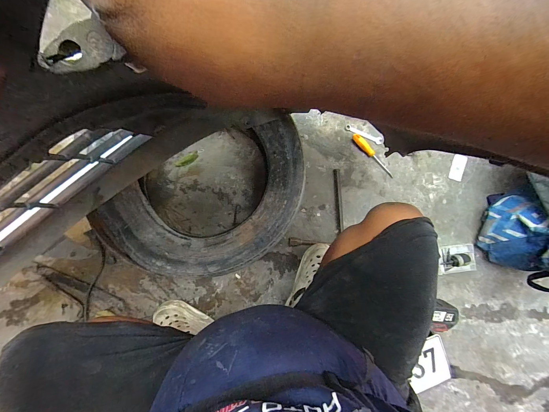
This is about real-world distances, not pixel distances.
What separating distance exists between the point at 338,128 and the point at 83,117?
652 millimetres

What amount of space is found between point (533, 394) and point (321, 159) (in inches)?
44.46

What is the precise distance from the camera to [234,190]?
761 millimetres

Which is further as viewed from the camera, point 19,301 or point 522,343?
point 522,343

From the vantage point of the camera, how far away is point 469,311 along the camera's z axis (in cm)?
81.8

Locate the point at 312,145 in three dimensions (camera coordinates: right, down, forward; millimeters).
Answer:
(120, -193, 775)

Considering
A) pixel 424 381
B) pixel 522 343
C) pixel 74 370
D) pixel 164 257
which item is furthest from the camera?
pixel 522 343

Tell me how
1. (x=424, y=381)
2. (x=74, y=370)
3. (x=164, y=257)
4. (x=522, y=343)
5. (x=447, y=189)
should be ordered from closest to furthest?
(x=74, y=370), (x=164, y=257), (x=424, y=381), (x=447, y=189), (x=522, y=343)

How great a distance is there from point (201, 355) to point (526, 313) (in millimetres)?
1134

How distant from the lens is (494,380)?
2.744 ft

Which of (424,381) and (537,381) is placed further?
(537,381)

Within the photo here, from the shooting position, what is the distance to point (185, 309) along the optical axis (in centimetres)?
71.8

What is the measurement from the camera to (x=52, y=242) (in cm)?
61.4

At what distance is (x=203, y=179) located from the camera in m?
0.761

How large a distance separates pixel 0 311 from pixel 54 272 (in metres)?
0.196

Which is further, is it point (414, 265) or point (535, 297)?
point (535, 297)

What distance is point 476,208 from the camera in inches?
30.18

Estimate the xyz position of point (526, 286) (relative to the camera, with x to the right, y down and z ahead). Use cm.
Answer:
(81.3, 26.0, 78.3)

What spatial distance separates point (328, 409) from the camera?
0.216 metres

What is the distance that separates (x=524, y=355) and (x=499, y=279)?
13.66 inches

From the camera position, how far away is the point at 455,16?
511mm

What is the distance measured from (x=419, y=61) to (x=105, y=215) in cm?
85.3

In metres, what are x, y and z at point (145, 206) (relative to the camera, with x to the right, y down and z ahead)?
(-0.346, 0.002, 0.652)
